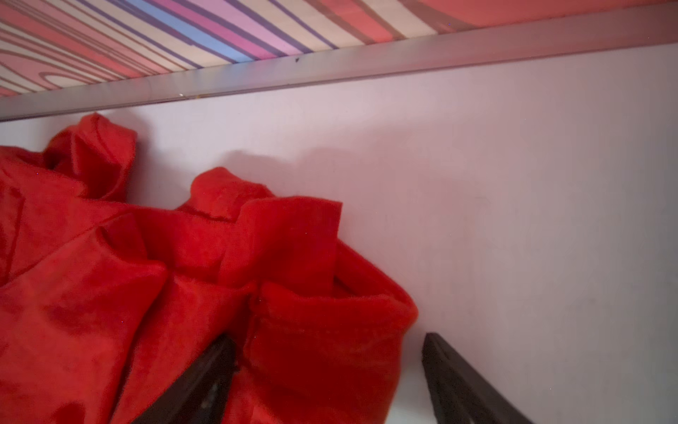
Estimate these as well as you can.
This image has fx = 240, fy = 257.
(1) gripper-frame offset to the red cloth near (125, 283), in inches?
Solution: left by 3.1; up by 0.8; forward by 0.4
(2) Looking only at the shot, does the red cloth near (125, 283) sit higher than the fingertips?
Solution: yes
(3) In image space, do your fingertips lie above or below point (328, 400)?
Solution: above
